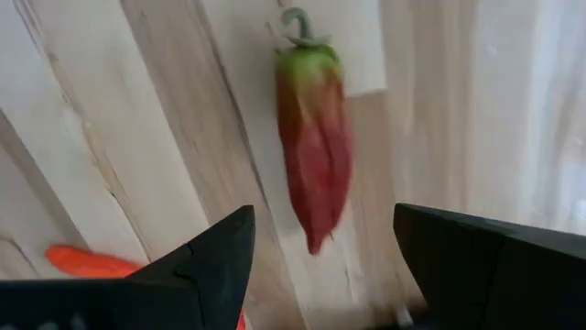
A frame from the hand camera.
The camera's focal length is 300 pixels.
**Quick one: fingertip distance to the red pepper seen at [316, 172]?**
~6.0 cm

